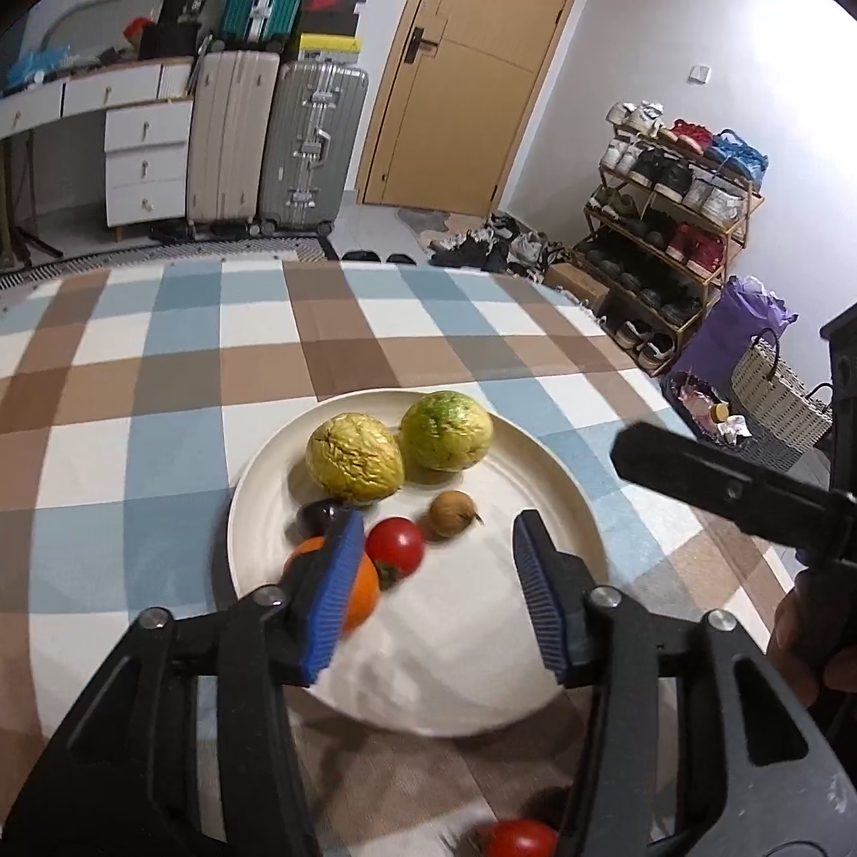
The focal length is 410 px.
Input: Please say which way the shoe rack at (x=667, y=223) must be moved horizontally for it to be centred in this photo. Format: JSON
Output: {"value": "left"}
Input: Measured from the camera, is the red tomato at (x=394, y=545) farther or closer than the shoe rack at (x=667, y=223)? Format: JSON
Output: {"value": "closer"}
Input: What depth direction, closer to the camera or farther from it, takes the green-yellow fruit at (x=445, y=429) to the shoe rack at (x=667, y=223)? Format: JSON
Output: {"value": "farther"}
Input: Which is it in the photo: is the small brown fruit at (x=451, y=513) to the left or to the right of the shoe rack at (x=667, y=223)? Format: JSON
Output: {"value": "left"}
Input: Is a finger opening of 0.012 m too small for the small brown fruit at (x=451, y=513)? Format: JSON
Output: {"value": true}
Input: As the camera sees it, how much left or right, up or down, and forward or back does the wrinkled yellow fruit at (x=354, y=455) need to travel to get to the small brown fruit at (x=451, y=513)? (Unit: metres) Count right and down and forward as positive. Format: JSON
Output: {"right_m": 0.046, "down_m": 0.032, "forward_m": 0.019}
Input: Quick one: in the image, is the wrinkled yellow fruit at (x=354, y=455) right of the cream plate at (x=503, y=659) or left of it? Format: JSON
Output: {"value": "left"}
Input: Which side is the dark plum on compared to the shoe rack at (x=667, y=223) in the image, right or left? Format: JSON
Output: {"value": "left"}
